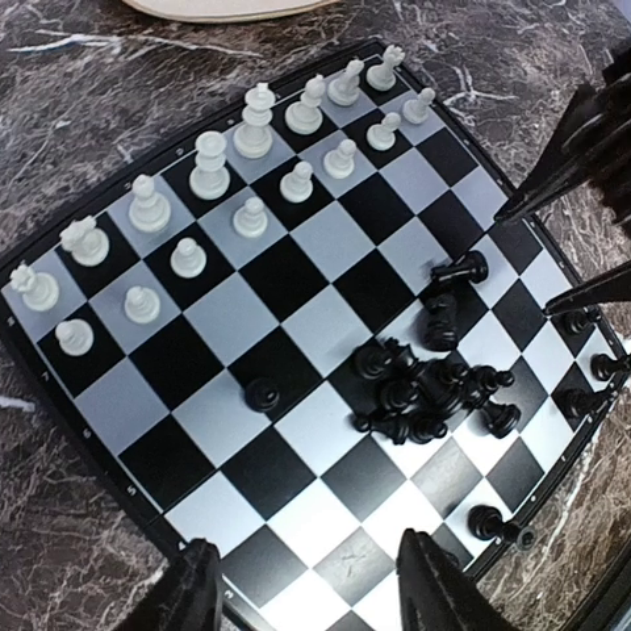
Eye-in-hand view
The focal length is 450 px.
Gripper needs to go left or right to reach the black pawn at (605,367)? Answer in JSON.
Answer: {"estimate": "right"}
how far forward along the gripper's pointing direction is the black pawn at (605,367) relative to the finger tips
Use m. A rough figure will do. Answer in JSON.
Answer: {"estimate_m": 0.14}
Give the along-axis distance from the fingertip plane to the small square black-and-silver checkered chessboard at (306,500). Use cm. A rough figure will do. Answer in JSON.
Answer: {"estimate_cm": 8}
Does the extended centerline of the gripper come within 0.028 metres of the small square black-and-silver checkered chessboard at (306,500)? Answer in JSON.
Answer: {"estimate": false}
